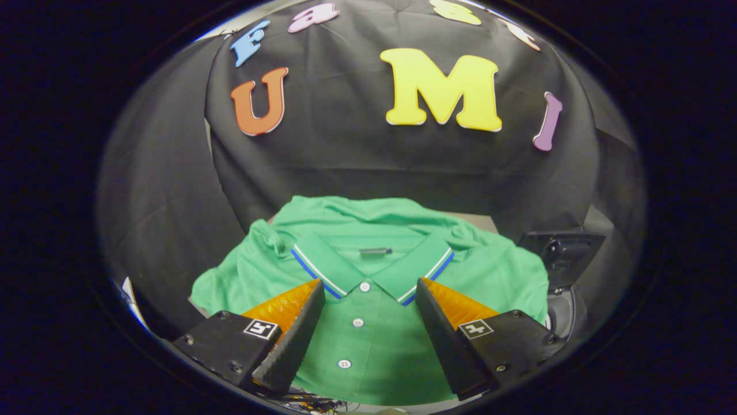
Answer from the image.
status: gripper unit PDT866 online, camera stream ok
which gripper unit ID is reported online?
PDT866

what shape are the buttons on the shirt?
Round

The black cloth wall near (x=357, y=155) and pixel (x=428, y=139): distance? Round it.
24 centimeters

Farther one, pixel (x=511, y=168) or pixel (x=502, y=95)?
pixel (x=511, y=168)

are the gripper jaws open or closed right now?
Open

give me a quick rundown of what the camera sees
A green garment with buttons down the front is laid out in front of two gripper fingers with orange and black parts. Behind it is a dark cloth backdrop with colorful letters on it, including a U and an M. The fisheye view leaves the image corners black.

